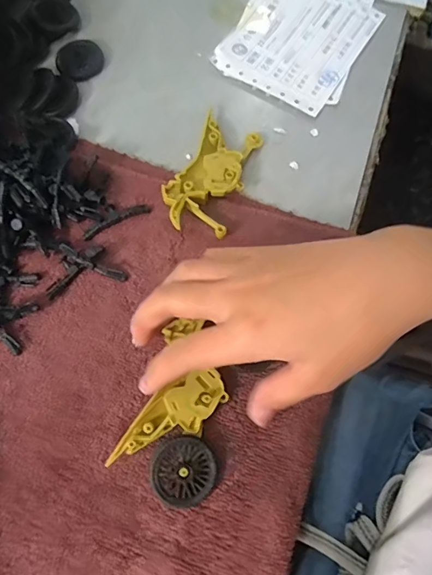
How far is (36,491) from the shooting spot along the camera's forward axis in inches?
9.33

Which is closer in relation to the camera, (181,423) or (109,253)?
(181,423)

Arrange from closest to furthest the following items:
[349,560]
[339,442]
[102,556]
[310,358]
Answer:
[310,358] → [102,556] → [349,560] → [339,442]

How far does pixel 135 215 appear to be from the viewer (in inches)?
11.53

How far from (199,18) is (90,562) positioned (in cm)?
40.9

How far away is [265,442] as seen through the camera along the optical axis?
24.4cm

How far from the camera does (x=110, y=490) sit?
23.9cm

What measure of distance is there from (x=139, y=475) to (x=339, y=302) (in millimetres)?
154

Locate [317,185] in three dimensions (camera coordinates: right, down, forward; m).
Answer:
(0.075, -0.075, 0.304)

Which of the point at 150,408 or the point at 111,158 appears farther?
the point at 111,158

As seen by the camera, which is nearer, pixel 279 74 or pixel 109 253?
pixel 109 253

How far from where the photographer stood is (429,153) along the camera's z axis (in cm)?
57.2

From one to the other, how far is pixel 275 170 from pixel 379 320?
0.524 ft

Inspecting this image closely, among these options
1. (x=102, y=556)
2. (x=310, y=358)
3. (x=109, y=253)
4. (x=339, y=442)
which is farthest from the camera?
(x=339, y=442)

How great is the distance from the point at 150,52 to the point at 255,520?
357mm

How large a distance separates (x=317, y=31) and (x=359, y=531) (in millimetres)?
418

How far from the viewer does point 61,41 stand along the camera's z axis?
1.159ft

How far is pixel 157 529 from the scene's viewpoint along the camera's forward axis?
23.2 cm

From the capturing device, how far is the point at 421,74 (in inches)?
21.66

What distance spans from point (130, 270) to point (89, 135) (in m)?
0.121

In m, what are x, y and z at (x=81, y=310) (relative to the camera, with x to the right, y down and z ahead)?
(-0.089, 0.015, 0.273)

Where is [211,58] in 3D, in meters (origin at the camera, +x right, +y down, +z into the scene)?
(-0.004, -0.189, 0.341)

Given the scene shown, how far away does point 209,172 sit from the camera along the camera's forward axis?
29.6 centimetres
